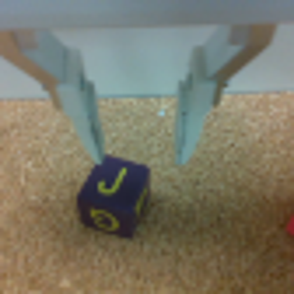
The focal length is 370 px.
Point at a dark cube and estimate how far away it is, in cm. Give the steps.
Pixel: (113, 197)
Opposite edges: (103, 230), (125, 164)
Apparent span = sqrt((125 - 103)^2 + (230 - 164)^2) = 70 px
Real span: about 4.3 cm
Distance = focal length * real span / apparent span = 370 * 4.3 / 70 = 22.7 cm
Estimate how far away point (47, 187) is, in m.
0.26
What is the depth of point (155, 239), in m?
0.23
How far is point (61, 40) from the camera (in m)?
0.29
